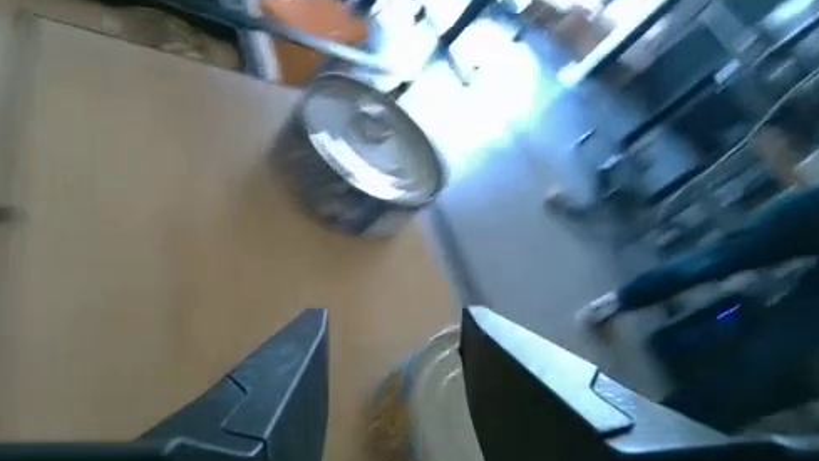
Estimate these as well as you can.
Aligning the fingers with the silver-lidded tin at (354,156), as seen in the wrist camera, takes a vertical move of 1 mm up.
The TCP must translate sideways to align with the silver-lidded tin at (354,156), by 10 mm left.
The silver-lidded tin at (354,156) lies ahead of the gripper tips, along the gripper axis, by 155 mm.
